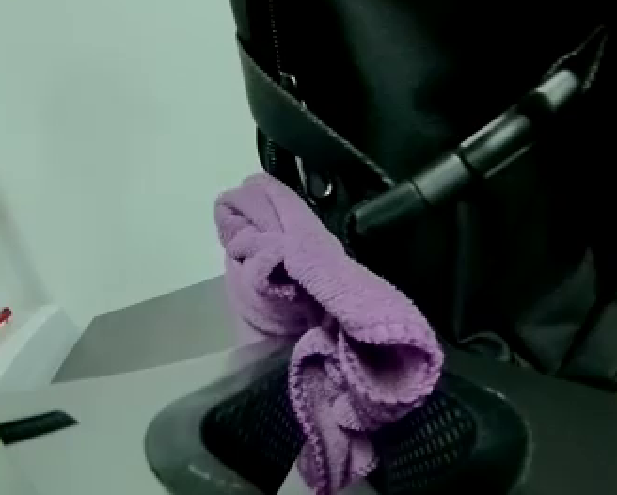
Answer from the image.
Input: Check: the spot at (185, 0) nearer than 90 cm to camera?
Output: yes
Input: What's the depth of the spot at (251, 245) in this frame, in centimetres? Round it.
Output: 10
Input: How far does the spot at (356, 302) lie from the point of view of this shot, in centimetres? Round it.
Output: 7
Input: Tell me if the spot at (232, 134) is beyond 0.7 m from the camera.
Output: no
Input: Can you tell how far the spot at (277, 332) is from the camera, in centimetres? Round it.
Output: 11
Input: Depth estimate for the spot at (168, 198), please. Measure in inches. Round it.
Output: 23
